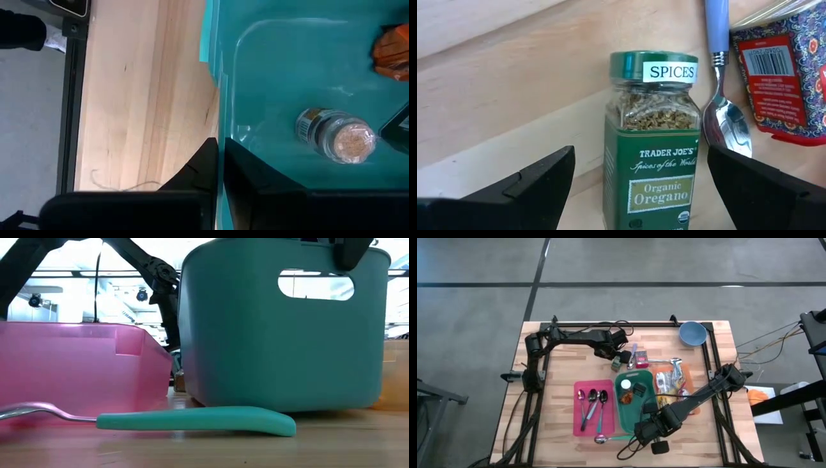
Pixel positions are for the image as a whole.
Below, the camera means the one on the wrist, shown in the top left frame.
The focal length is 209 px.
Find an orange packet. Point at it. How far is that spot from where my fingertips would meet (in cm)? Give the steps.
Where the fingertips would meet: at (223, 149), depth: about 10.9 cm
Orange packet: at (393, 45), depth: about 17.3 cm
Forward = object depth - fingertip depth = 17.3 - 10.9 = 6.4 cm
Right of the fingertips: about 14.8 cm
Down from the fingertips: about -7.6 cm
Total distance = sqrt(forward^2 + right^2 + down^2) = sqrt(6.4^2 + 14.8^2 + (-7.6)^2) = 17.8 cm
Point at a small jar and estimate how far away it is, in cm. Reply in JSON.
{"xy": [335, 135], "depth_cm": 15.4}
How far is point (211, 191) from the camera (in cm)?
6.0
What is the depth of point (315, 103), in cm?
19.9
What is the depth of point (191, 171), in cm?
6.9
